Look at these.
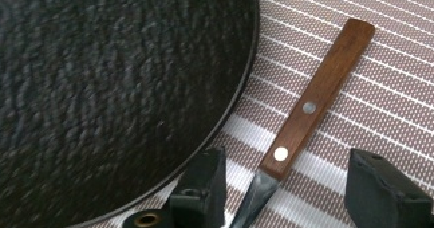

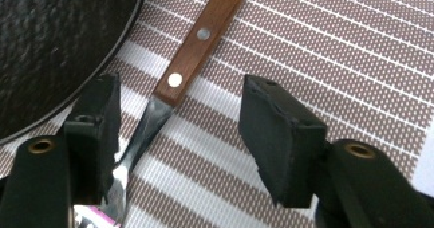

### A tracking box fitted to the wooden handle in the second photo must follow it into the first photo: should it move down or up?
down

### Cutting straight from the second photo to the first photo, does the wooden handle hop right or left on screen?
right

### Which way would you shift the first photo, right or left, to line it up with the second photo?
left

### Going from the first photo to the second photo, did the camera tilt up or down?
down

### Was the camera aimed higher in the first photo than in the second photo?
yes

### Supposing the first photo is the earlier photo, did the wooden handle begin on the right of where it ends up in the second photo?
yes

